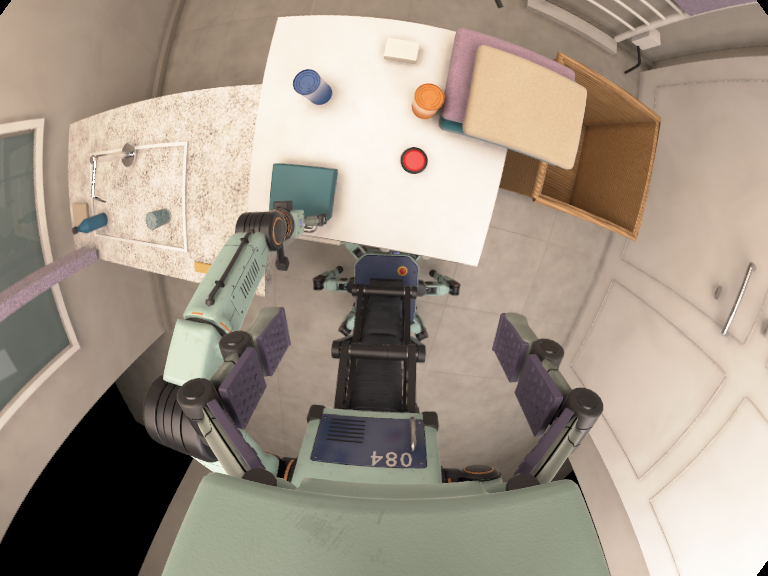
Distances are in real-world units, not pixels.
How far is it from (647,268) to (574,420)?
5.972ft

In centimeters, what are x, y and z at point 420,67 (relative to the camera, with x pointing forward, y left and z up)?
(54.3, -8.9, 53.8)

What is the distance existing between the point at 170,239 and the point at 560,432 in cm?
118.3

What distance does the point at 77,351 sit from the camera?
99.3 cm

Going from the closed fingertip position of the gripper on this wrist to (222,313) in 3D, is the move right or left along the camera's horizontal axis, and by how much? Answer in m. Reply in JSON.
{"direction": "left", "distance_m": 0.200}

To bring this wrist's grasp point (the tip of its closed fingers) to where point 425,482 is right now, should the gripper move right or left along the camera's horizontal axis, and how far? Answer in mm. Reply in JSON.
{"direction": "right", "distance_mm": 71}

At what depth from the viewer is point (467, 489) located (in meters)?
0.045

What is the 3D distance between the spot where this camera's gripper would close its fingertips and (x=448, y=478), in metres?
0.479

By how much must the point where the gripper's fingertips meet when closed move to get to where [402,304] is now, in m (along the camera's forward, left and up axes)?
(1.172, -0.082, -0.056)

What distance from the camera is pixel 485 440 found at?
2368mm

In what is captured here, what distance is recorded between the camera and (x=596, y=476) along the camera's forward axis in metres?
1.181

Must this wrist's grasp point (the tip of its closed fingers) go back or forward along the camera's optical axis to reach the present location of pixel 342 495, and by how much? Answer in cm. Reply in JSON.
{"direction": "back", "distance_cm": 9.5}

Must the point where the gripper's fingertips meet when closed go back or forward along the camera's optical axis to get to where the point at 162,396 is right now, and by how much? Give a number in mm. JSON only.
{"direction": "forward", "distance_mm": 90}

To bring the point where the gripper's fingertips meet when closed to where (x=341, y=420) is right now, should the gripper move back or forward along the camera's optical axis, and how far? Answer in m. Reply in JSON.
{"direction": "forward", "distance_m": 0.416}

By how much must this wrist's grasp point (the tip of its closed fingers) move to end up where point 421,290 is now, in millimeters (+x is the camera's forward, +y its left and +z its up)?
(1291, -186, 8)

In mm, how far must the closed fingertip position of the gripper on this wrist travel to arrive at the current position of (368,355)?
640

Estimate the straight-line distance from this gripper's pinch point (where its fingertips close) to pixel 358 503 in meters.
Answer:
0.101

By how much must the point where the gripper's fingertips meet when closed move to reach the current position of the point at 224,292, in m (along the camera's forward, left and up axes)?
(0.176, 0.202, 0.015)

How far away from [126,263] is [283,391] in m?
1.635

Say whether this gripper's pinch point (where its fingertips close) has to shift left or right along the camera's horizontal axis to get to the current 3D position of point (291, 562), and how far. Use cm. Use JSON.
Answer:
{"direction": "left", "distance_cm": 1.8}
